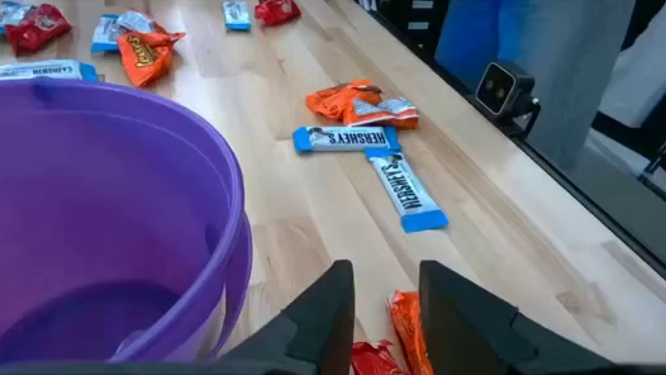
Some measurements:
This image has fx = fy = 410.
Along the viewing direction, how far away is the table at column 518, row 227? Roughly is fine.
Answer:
Around 31 cm
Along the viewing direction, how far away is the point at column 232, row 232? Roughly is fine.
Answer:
Around 13 cm
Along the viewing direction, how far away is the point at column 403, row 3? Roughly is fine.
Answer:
Around 78 cm
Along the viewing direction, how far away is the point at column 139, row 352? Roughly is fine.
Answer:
Around 10 cm
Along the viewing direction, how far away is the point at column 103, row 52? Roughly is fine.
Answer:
Around 44 cm
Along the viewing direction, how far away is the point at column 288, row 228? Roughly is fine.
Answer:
Around 28 cm
